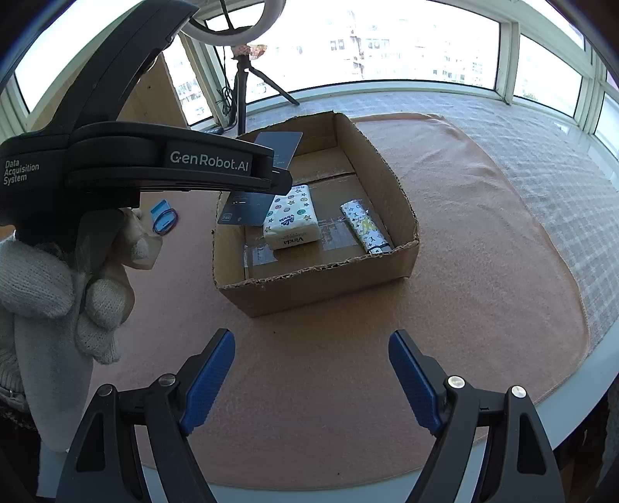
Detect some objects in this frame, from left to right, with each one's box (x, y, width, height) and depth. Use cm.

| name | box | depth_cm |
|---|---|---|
| cardboard box | [213, 112, 206, 205] | 30.9 |
| black tripod | [235, 55, 64, 80] | 37.6 |
| white tissue pack | [263, 185, 58, 65] | 22.6 |

